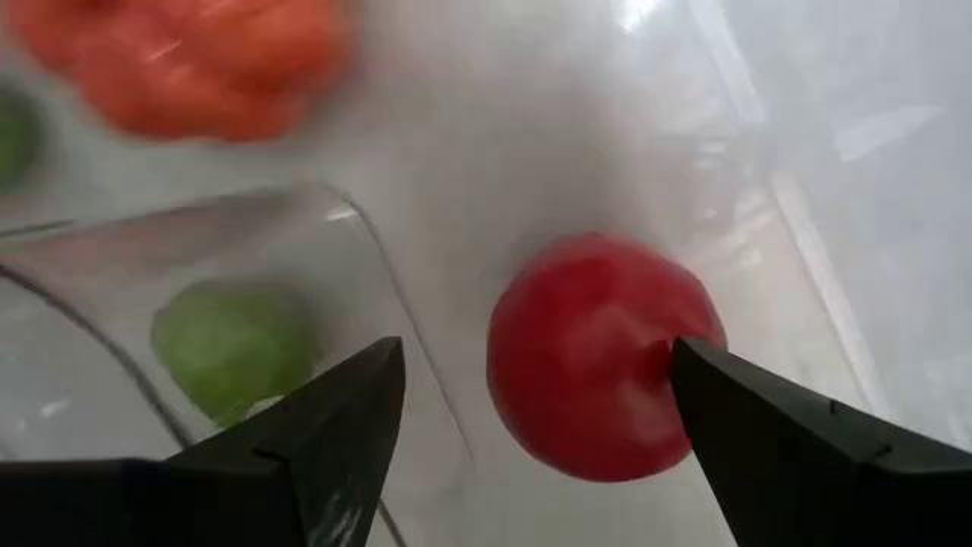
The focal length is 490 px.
- If depth keying removed only the more distant of the red pepper seen at (x=187, y=67) and the green lime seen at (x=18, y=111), would the green lime disappear from the picture?
- Yes
- Suppose the left side of the image were blacked out. Would the green lime be hidden?
- Yes
- If the gripper always grabs whichever remaining object is closest to the camera, would it grab the green lime earlier than the red pepper seen at (x=187, y=67)?
- No
- If this photo were printed on clear film and viewed from the back, would the red pepper seen at (x=187, y=67) be on the right or left of the green lime?
- Left
- From the viewpoint of someone standing in front of the camera but facing toward the lens, on which side, right or left, does the red pepper seen at (x=187, y=67) sit relative to the tomato seen at (x=596, y=310)?
- Right
- Would a line sliding down from the top of the photo reach the tomato seen at (x=596, y=310) before the green lime?
- No
